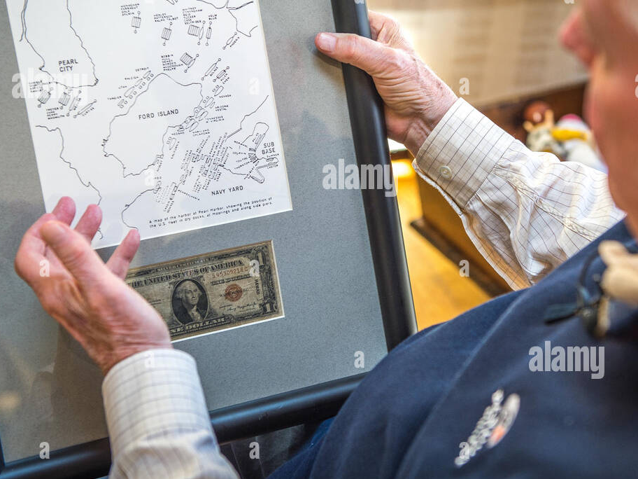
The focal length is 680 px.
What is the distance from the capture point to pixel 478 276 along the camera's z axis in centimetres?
239

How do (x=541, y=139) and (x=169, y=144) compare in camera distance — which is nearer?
(x=169, y=144)

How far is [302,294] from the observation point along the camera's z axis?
0.89 metres

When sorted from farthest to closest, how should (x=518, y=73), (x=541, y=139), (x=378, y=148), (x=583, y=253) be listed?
(x=518, y=73), (x=541, y=139), (x=378, y=148), (x=583, y=253)

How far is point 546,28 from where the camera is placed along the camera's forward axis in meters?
2.93

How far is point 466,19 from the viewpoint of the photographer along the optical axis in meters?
2.70

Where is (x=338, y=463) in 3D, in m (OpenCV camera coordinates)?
(0.02, 0.24, 0.73)

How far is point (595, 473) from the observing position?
51 centimetres

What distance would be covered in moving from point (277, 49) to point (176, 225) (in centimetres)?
25

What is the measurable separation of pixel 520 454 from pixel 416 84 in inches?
21.3

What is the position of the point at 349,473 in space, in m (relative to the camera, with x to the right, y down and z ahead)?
(0.03, 0.24, 0.70)

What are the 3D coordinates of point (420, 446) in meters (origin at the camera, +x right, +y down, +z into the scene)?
(0.09, 0.19, 0.63)

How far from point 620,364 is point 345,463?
1.00 feet

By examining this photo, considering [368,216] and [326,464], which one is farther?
[368,216]

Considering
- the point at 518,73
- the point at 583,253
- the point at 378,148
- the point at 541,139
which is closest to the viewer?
the point at 583,253

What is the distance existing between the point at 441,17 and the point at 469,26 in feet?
0.54

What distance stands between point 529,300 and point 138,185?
47 cm

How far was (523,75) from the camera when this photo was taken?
301 cm

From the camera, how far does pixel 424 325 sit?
88.1 inches

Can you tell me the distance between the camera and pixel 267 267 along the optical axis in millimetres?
873

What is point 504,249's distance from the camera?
101 cm

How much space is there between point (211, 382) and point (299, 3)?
488mm
